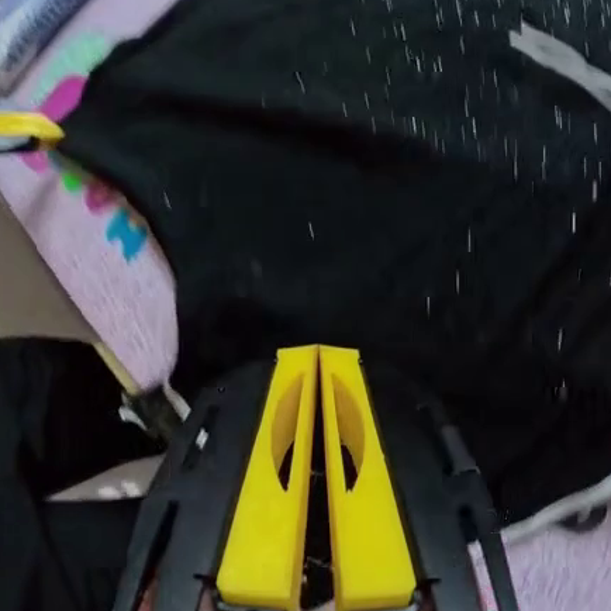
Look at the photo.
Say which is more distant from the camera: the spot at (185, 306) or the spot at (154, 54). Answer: the spot at (154, 54)
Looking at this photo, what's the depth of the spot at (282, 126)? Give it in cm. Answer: about 24.2 cm
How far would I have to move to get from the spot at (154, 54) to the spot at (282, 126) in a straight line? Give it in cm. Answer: about 18.2 cm
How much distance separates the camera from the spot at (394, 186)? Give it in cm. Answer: about 21.1 cm
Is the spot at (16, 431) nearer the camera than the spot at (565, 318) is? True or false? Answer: false
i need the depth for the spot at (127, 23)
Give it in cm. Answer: about 36.1 cm
